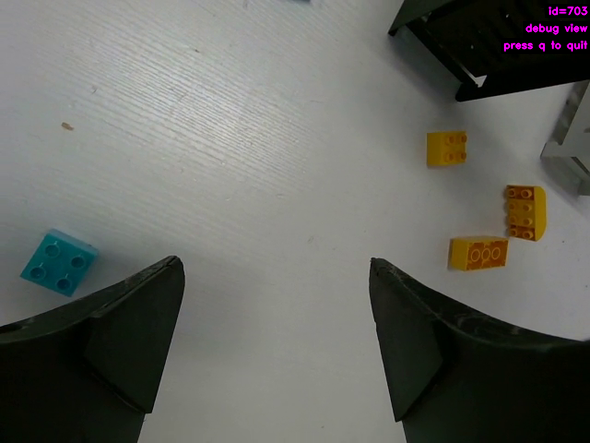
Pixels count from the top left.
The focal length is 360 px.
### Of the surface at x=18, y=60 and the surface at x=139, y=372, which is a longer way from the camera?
surface at x=18, y=60

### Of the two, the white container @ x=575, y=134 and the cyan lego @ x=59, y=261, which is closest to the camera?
cyan lego

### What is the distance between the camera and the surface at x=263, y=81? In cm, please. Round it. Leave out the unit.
28

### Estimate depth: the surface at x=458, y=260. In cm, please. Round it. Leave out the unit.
38

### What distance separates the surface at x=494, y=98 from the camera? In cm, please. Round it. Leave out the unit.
38

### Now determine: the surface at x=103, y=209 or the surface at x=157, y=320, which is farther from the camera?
surface at x=103, y=209

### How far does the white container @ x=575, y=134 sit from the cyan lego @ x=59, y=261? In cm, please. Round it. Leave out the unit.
52

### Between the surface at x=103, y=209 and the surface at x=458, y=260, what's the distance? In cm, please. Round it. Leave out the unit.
34

